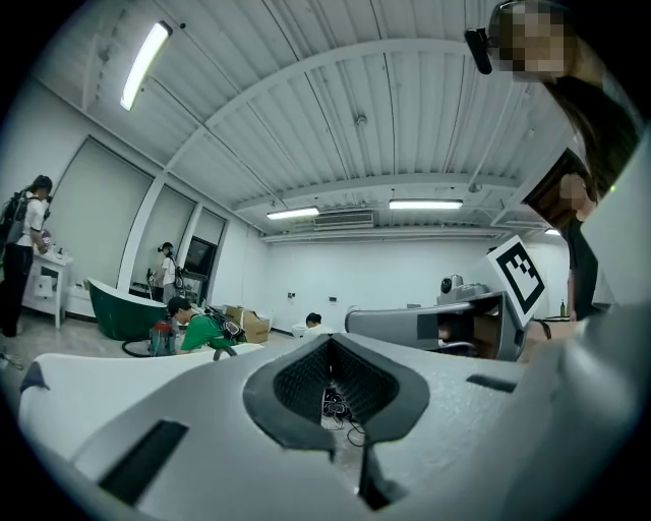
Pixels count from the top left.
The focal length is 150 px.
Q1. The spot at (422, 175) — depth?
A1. Close to 6.3 ft.

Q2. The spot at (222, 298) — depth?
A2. Close to 10.4 ft.

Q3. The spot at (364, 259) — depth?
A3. Close to 12.1 ft.

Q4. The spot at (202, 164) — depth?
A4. Close to 6.7 ft.

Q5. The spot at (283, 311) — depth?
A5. Close to 13.2 ft.

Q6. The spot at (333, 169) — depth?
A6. Close to 7.2 ft.

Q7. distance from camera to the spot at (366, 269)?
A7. I'd say 11.9 ft.

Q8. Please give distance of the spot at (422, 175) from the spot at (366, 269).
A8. My estimate is 7.6 ft.

